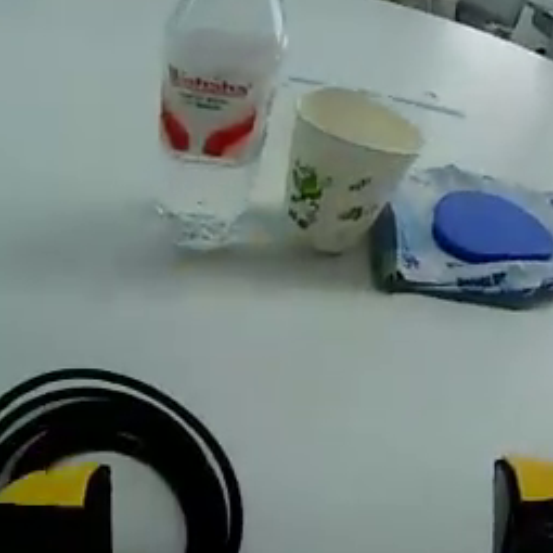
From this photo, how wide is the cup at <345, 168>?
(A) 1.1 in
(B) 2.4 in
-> B
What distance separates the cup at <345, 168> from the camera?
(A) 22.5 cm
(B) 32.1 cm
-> A
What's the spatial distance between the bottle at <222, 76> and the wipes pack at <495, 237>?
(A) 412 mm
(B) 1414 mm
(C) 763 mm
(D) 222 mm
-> D
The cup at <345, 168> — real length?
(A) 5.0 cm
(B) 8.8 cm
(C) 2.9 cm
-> B
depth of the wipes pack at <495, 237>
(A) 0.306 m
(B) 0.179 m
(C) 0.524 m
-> A
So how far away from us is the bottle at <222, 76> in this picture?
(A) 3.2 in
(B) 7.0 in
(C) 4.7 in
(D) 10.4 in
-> B
